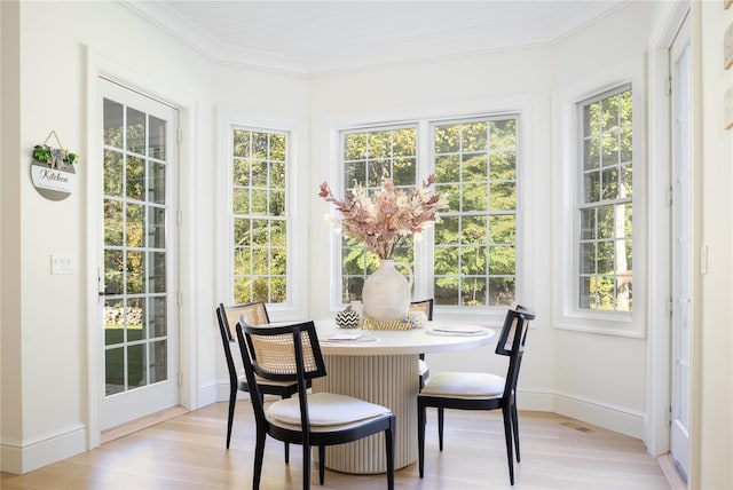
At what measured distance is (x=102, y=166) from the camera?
12.1ft

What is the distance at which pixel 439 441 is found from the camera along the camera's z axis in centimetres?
346

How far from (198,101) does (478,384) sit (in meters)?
3.16

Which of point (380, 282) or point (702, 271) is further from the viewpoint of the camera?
point (380, 282)

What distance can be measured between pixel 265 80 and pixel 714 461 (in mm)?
4332

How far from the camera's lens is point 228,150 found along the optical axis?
16.1 feet

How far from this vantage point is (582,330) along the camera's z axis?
414 centimetres

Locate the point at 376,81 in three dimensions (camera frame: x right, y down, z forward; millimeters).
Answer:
(86, -1447, 5074)

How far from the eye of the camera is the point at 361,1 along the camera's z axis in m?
4.14

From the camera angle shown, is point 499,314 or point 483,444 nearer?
point 483,444

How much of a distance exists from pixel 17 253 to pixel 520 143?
3608 millimetres

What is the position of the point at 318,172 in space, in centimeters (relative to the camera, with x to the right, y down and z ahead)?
(-44, -67, 524)

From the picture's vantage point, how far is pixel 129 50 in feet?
12.8

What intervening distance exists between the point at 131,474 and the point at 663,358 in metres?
3.11

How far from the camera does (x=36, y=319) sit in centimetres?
317

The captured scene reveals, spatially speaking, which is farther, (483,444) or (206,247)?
(206,247)

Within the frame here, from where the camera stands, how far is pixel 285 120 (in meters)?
5.18

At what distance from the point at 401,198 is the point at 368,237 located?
294 millimetres

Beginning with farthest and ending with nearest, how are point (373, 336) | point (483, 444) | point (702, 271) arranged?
1. point (483, 444)
2. point (373, 336)
3. point (702, 271)

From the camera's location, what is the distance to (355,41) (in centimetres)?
482

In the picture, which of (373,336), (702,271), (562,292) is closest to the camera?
(702,271)

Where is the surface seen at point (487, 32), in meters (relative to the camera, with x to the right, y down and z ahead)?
(0.97, -1.71, 4.60)

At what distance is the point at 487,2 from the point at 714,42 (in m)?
2.25
